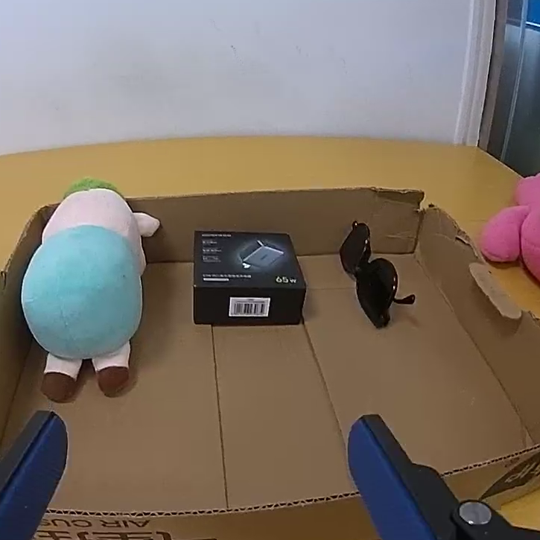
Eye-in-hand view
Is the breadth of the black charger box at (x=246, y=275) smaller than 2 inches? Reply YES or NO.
NO

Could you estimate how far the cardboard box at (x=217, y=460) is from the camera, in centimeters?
It's about 30.4 centimeters away.

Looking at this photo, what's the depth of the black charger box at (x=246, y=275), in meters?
Somewhere near 0.409 meters.

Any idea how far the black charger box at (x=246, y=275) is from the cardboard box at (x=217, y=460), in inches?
Around 6.7 inches.

